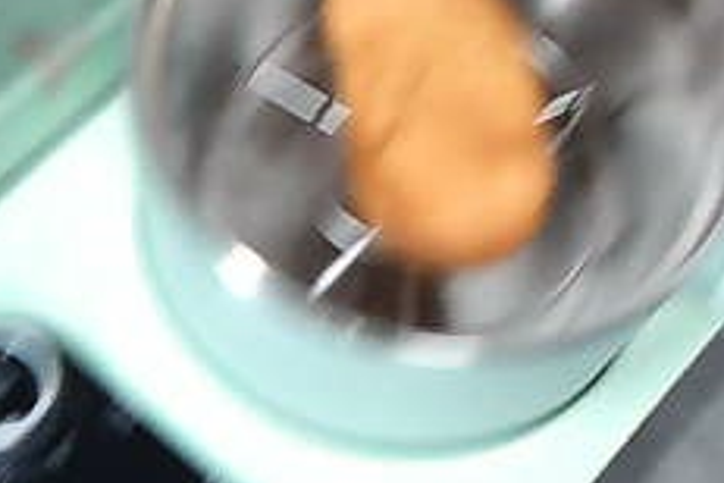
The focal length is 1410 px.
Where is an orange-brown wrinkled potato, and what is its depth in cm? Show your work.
Location: (437, 133)
Opposite edges: (341, 119), (545, 81)
Span in the image = sqrt((545 - 341)^2 + (119 - 81)^2) = 208 px
Real span: about 5.1 cm
Distance = focal length * real span / span in the image = 1410 * 5.1 / 208 = 34.6 cm
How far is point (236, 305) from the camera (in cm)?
34.3
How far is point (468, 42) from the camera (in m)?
0.35
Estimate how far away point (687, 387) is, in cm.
47.2
